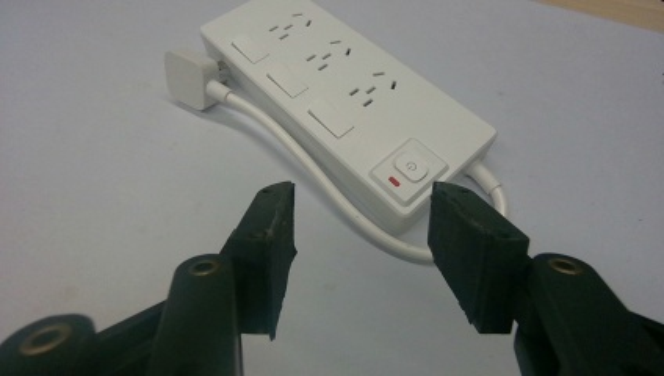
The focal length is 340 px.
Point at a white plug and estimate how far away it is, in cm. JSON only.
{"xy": [188, 77], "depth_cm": 23.0}
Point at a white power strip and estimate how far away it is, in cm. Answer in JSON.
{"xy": [350, 101], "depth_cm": 21.7}
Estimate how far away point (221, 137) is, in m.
0.238
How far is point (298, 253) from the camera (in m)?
0.196
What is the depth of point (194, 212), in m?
0.210
